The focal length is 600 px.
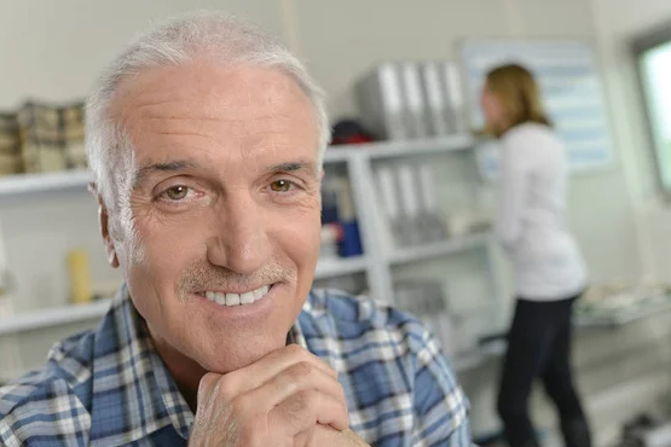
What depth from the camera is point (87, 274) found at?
2365 millimetres

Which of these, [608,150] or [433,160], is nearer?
[433,160]

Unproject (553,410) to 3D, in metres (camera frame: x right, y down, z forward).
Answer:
(1.22, 1.05, 3.37)

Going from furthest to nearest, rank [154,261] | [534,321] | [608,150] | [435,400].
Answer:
[608,150] > [534,321] > [435,400] > [154,261]

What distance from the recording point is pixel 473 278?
326 cm

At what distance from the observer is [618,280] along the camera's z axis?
134 inches

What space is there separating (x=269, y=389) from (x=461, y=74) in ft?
9.68

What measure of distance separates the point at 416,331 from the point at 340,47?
238 cm

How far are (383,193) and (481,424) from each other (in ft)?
4.48

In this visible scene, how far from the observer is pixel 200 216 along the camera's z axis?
0.75 m

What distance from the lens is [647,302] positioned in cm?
276

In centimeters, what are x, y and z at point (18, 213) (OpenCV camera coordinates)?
(-127, -4, 242)

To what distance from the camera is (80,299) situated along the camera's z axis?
7.61 ft

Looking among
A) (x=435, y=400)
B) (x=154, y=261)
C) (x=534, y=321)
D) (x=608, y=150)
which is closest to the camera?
(x=154, y=261)

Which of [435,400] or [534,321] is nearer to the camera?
[435,400]

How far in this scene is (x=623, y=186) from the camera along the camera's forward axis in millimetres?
3840

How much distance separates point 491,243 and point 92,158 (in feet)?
8.75

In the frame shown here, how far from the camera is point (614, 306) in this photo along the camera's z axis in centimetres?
272

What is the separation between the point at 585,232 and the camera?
369 cm

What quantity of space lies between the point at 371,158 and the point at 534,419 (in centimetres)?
172

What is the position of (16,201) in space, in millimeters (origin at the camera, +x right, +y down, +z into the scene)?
(-1269, -89, 2395)

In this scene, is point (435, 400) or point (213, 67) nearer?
point (213, 67)

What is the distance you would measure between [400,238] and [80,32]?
5.53 feet
